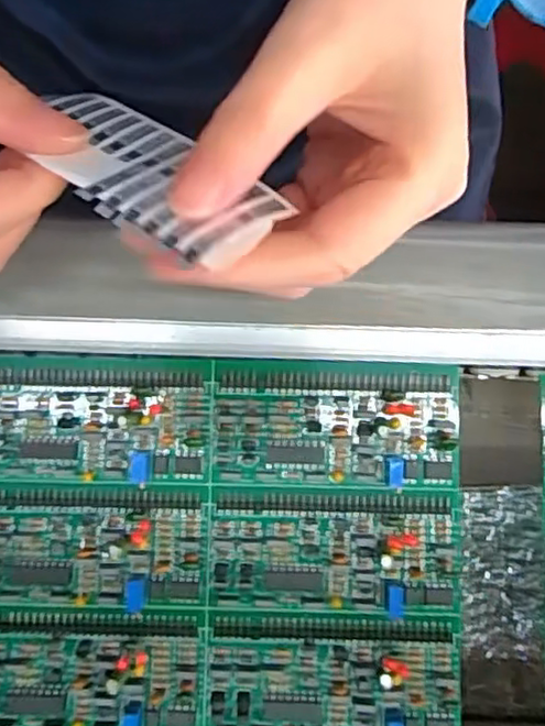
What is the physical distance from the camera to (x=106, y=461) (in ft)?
0.797

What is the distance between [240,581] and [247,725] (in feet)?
0.147

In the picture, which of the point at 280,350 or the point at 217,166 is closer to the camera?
the point at 217,166

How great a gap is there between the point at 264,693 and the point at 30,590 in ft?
0.277

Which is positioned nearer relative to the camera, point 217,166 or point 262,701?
point 217,166

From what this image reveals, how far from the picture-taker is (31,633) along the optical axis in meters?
0.242

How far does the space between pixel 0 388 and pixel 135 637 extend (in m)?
0.095

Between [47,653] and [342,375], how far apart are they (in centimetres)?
13.5

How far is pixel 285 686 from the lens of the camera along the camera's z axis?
240 millimetres

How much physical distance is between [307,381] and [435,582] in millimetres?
78

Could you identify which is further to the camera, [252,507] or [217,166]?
[252,507]

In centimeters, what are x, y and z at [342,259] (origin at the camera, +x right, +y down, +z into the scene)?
(1.7, -2.6, 17.4)

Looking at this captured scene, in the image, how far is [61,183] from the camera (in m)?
0.189

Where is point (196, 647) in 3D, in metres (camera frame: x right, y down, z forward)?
(-0.025, 0.093, 0.241)

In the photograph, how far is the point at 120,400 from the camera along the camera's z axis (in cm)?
24.5

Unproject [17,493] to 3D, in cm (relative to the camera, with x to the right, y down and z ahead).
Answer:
(-8.6, 4.3, 24.3)

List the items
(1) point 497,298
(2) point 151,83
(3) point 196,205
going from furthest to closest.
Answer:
(2) point 151,83, (1) point 497,298, (3) point 196,205

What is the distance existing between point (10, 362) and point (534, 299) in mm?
178

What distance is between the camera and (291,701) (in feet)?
0.784

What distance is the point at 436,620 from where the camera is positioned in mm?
238

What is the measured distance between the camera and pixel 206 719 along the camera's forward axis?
0.238 metres

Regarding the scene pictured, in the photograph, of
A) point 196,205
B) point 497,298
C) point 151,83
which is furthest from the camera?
point 151,83

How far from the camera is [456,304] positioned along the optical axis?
23.1 centimetres
